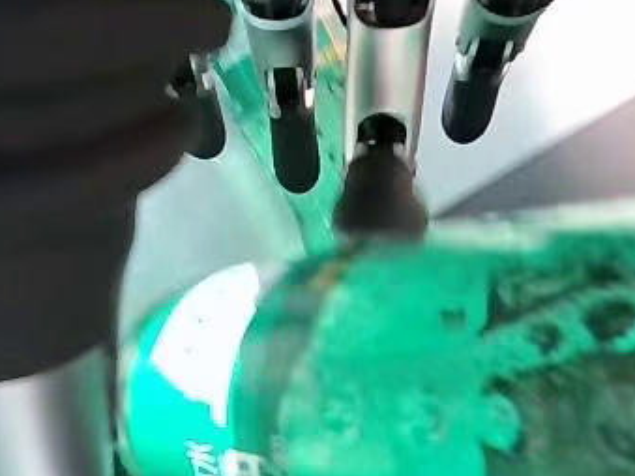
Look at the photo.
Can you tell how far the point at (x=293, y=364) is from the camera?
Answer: 9.5 centimetres.
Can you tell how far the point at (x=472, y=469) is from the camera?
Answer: 7.9 centimetres.
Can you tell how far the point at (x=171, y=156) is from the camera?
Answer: 6.4 centimetres.
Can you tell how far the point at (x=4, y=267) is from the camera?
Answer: 5.7 centimetres.
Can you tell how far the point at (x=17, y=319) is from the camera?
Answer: 6.1 centimetres.
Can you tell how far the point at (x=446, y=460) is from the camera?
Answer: 8.0 centimetres.
